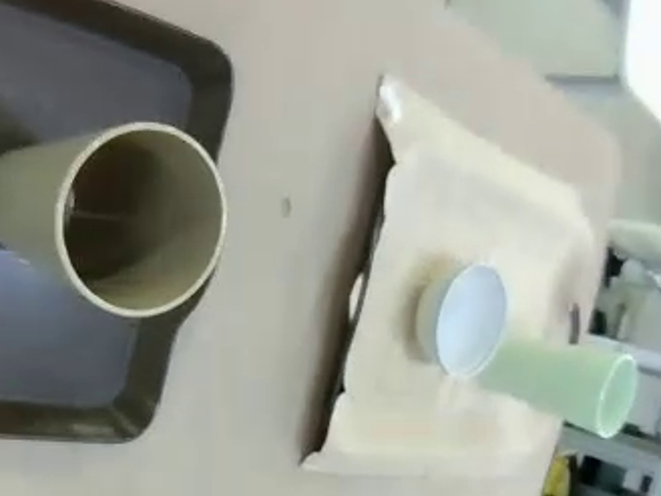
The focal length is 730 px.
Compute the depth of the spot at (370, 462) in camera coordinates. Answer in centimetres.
I'd say 69.8 cm.
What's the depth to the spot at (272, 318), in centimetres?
Estimated at 59.3 cm.
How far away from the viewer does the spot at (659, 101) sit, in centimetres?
The camera is 109.7 cm from the spot at (659, 101).
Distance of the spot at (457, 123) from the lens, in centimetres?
Around 72.5 cm.
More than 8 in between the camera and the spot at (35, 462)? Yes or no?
yes
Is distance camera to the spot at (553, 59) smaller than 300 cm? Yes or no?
yes
